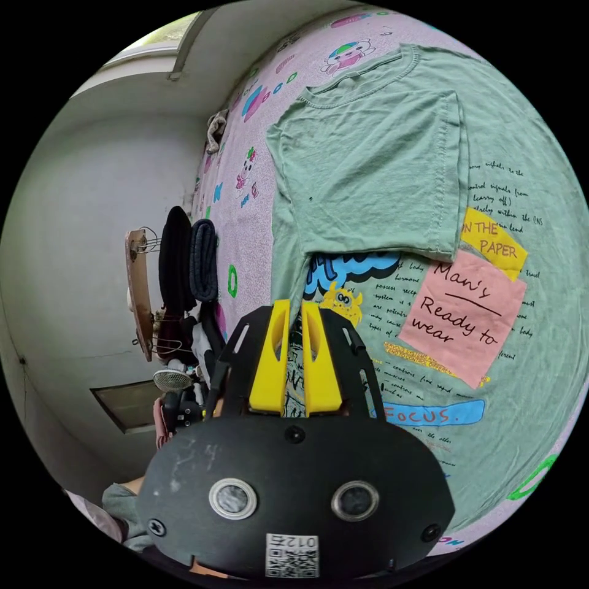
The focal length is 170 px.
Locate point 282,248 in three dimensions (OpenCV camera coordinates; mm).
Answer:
(-20, -112, 354)

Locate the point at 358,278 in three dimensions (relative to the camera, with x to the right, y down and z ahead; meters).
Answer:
(0.098, -0.034, 0.243)

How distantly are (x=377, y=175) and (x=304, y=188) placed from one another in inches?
5.83

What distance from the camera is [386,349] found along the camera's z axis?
21.3cm

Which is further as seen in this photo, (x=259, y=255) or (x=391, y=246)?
(x=259, y=255)

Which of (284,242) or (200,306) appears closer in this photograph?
(284,242)

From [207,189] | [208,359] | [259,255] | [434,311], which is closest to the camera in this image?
[434,311]

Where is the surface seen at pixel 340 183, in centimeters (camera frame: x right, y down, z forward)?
(7.8, -18.8, 23.2)

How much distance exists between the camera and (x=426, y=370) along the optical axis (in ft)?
0.55

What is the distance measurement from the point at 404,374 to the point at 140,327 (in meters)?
1.52

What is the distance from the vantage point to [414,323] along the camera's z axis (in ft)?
0.59

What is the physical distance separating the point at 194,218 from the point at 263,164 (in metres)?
1.56

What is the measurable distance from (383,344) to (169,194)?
2356 millimetres

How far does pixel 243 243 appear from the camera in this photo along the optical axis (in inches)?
21.95

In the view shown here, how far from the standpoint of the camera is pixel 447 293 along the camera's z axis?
0.15 metres

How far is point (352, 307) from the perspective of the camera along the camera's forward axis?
0.836ft

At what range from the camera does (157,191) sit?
1.36 metres

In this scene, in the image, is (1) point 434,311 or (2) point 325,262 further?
(2) point 325,262

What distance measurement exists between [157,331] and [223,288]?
1579 mm

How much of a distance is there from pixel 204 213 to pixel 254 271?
3.428 feet

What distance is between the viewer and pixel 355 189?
0.721ft

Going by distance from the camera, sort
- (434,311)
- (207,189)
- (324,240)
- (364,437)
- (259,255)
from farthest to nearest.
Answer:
(207,189), (259,255), (324,240), (434,311), (364,437)

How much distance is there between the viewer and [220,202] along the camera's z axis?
2.579ft
